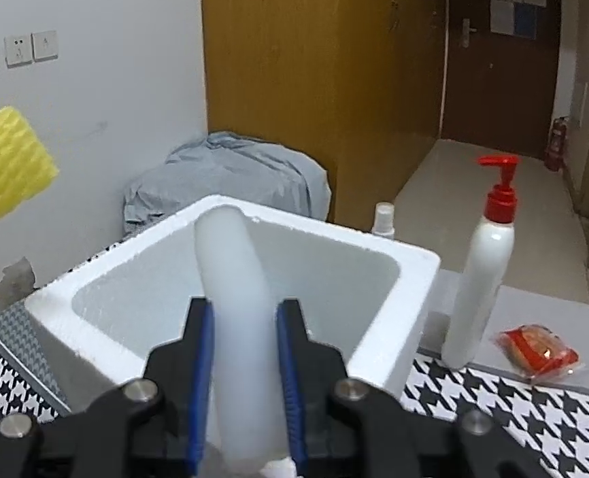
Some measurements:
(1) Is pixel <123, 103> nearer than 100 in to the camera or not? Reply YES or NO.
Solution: YES.
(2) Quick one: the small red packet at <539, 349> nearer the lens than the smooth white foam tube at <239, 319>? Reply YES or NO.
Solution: NO.
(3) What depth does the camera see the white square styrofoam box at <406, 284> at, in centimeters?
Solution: 22.1 cm.
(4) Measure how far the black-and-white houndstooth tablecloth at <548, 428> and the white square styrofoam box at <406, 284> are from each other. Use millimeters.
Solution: 237 mm.
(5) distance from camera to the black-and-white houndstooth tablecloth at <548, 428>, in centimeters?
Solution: 29.6 cm.
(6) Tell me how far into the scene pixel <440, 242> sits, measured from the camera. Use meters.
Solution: 2.068 m.
